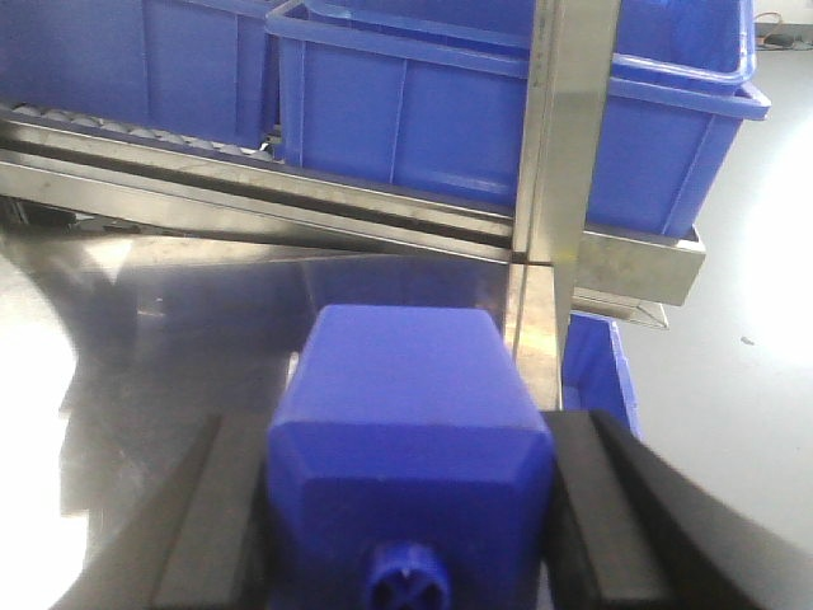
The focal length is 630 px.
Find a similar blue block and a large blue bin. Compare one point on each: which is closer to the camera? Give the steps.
Similar blue block: pixel (410, 445), depth ≈ 8.9 cm
Large blue bin: pixel (182, 66), depth ≈ 68.9 cm
Comparison: 8.9 < 68.9
Closer to the camera: similar blue block
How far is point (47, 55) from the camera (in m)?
0.699
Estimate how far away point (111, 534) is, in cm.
35.9
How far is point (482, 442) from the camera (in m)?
0.091
